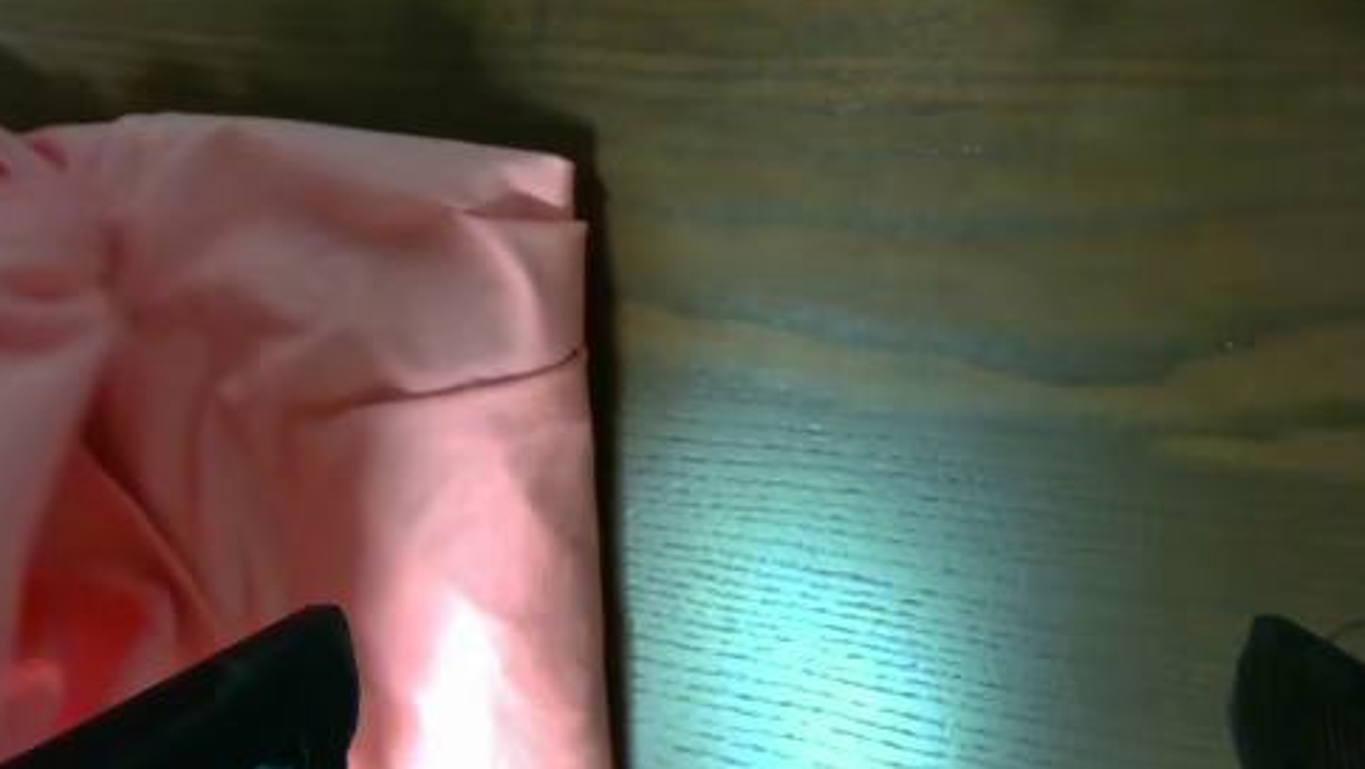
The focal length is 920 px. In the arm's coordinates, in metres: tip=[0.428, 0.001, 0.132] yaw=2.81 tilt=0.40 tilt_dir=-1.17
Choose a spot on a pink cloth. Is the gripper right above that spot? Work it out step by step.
Pink cloth: pixel (247, 397)
Where the gripper would land: (950, 415)
Offset right in the picture ~ -0.183 m
Offset up in the picture ~ 0.000 m
Picture right, in the arm's axes = (cos(yaw), sin(yaw)) = (cos(2.81), sin(2.81)) = (-0.946, 0.326)
Picture up, in the arm's axes = (-sin(yaw), cos(yaw)) = (-0.326, -0.946)
Move = offset right * picture right + offset up * picture up = -0.183 * (-0.946, 0.326) + 0.000 * (-0.326, -0.946) = (0.173, -0.060) m
New position = tip + move = (0.428, 0.001) + (0.173, -0.060) = (0.601, -0.059) m
Distance to move = sqrt(0.173**2 + (-0.060)**2) = 0.183 m
Lined up (within 0.02 m)? 0.183 >= 0.02, so no
